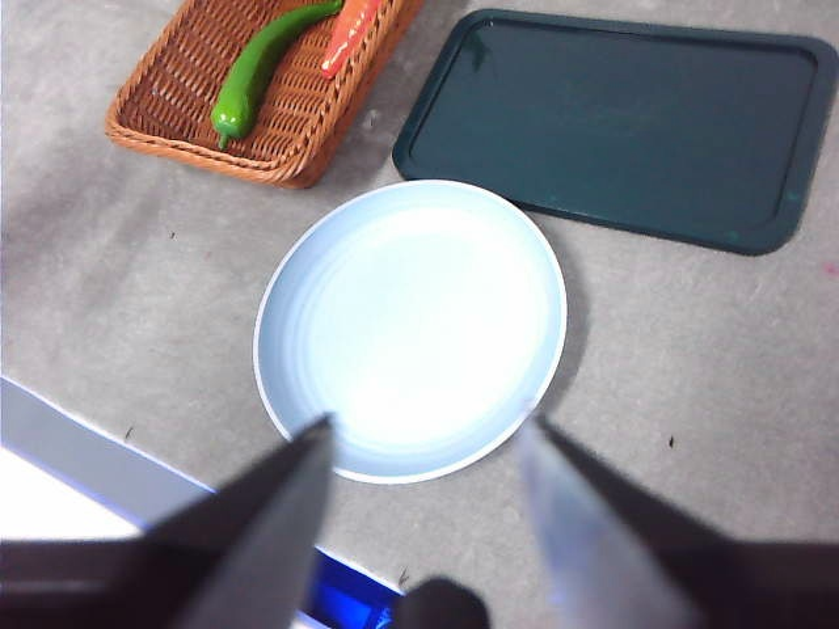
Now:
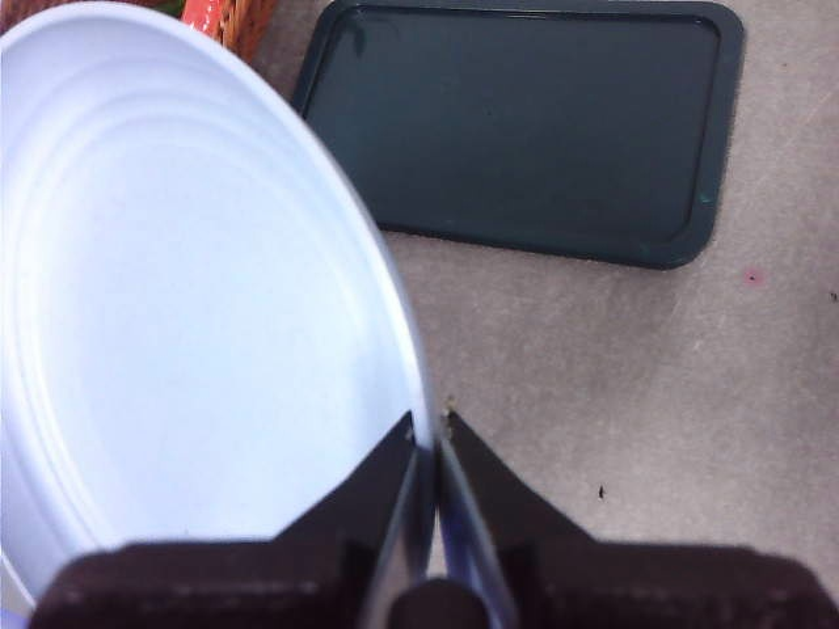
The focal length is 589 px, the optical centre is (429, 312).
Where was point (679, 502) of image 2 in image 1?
[746, 457]
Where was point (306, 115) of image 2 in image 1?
[433, 105]
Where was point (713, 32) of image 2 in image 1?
[812, 62]
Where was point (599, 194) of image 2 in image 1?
[694, 187]
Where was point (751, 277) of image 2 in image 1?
[830, 269]
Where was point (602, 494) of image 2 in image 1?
[672, 443]
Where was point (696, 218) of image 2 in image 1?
[783, 213]
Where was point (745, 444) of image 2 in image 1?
[813, 413]
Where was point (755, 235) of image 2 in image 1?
[837, 234]
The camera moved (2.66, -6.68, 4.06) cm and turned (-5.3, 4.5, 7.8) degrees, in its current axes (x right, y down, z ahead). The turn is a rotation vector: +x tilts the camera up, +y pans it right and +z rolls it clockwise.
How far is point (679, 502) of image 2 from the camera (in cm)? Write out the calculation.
In image 1: (746, 457)
Lens distortion: small
With the camera's turn undone = (746, 457) rotated by (5.3, -4.5, -7.8) degrees = (697, 357)
Parallax in y = 357 - 502 = -145 px
Pixels from centre = 357 - 312 = 45 px
Depth = (focal length * move down - pixels from centre * move ahead) / parallax = (589 * (-6.68) - 45 * 4.06) / (-145) = (-3934.52 - 182.7) / (-145) = -4117.22 / (-145) = 28.4 cm
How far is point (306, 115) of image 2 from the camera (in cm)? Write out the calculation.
In image 1: (433, 105)
Lens distortion: small
With the camera's turn undone = (433, 105) rotated by (5.3, -4.5, -7.8) degrees = (353, 45)
Parallax in y = 45 - 115 = -70 px
Pixels from centre = 45 - 312 = -267 px
Depth = (focal length * move down - pixels from centre * move ahead) / parallax = (589 * (-6.68) - (-267) * 4.06) / (-70) = (-3934.52 - (-1084.02)) / (-70) = -2850.5 / (-70) = 40.7 cm
